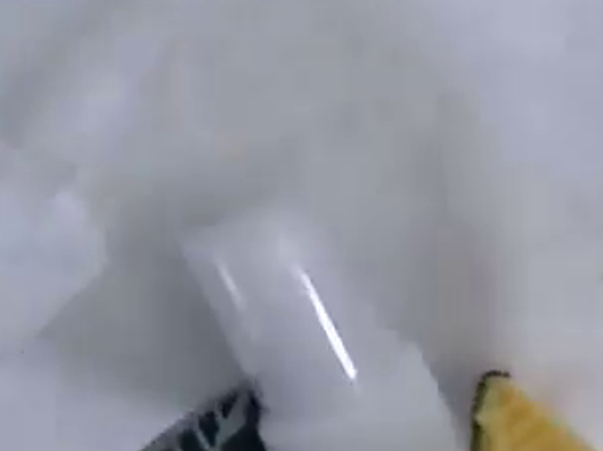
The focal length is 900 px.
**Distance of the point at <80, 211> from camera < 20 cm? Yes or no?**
Yes

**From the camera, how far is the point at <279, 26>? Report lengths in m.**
0.115

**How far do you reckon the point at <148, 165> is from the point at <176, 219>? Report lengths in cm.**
0.8

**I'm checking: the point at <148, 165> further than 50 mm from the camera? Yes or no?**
Yes

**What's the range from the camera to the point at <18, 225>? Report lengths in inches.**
4.7

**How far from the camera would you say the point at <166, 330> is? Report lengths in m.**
0.128

